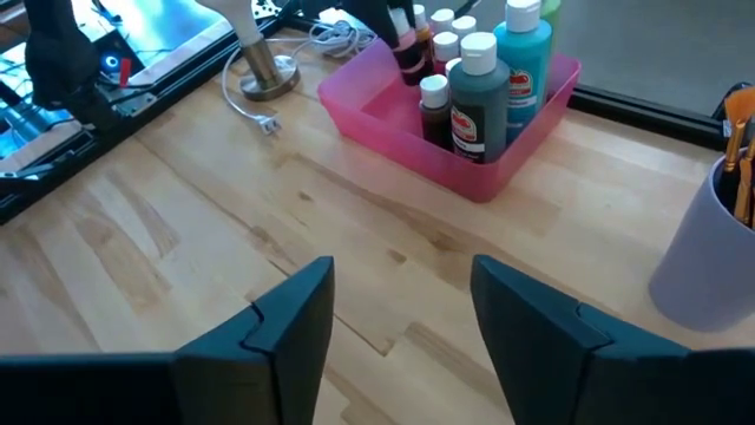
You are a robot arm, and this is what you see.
<question>Moving the pink tray @ (x=360, y=96) horizontally to reach the bottle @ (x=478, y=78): right or left?</question>
<answer>right</answer>
<question>Is the bottle narrower than 0.022 meters or not? (Y/N)</question>
<answer>N</answer>
<question>To end up at the bottle, does the pink tray @ (x=360, y=96) have to move farther from the camera or closer to it?</question>
<answer>closer</answer>
